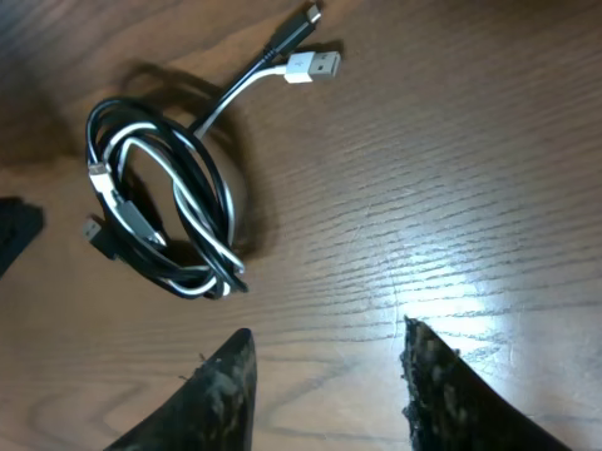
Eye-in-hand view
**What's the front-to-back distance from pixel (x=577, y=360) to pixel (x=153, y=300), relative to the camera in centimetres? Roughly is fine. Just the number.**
11

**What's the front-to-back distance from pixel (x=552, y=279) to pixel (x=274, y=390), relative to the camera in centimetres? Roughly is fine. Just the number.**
10

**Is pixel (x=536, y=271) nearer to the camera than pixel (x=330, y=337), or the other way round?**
pixel (x=536, y=271)

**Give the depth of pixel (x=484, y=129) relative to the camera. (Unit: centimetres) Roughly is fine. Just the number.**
18

